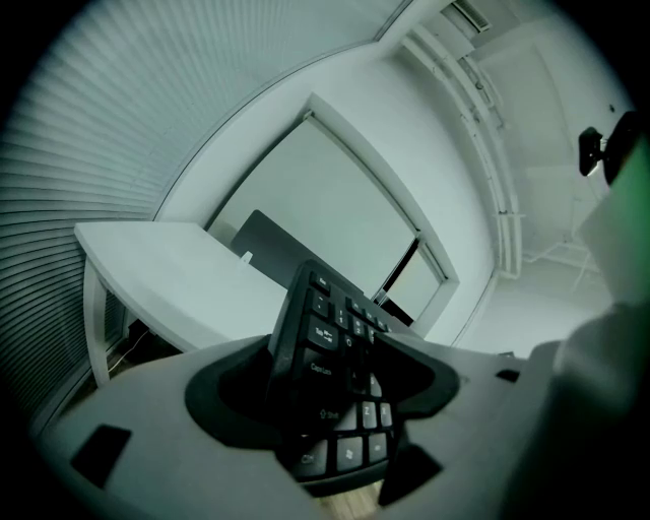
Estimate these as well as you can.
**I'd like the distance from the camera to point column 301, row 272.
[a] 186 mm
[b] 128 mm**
[b]

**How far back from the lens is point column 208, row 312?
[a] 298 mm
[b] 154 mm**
[a]

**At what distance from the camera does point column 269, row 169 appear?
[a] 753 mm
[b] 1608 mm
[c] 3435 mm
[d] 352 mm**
[a]

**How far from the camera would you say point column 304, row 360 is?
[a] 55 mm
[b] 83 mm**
[b]

